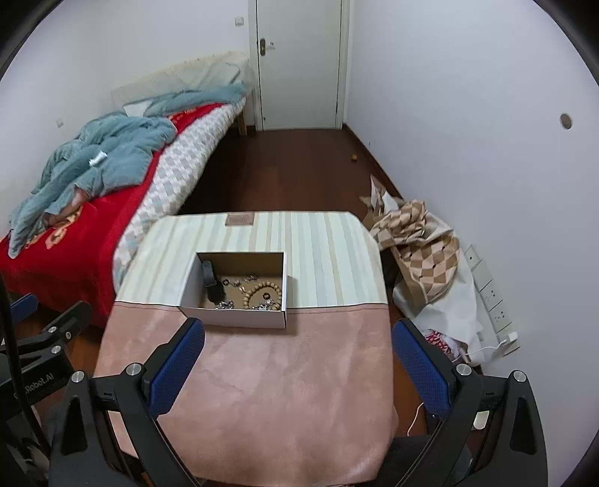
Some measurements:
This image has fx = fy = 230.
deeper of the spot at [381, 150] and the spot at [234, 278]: The spot at [381, 150].
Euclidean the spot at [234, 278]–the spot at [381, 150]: 1509 millimeters.
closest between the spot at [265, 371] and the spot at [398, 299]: The spot at [265, 371].
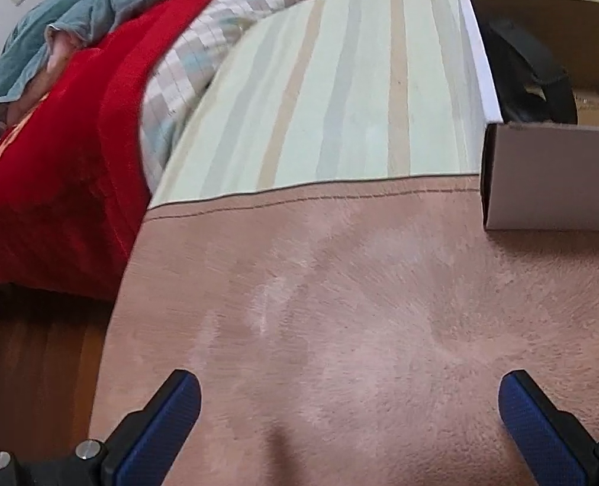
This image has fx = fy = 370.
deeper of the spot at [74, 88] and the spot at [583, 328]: The spot at [74, 88].
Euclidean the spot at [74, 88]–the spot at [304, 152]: 341 millimeters.
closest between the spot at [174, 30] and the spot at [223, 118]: The spot at [223, 118].
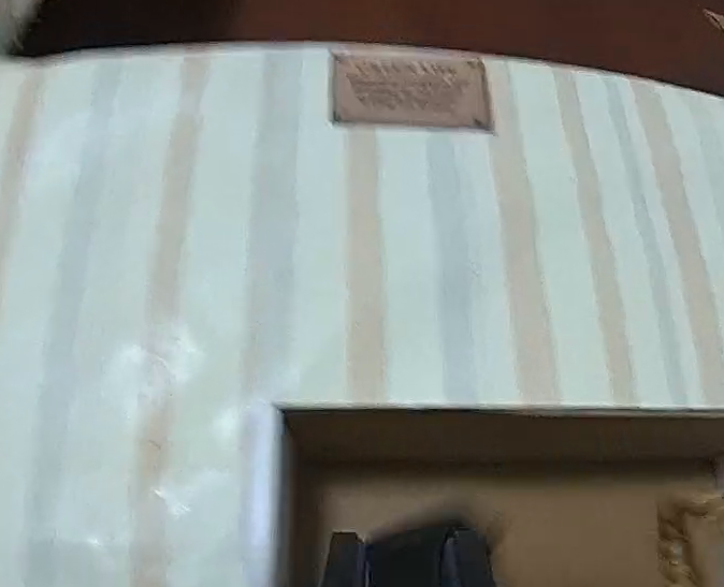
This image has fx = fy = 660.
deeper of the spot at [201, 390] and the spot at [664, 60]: The spot at [664, 60].
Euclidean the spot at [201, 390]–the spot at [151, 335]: 31 millimeters.
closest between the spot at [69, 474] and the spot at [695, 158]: The spot at [69, 474].
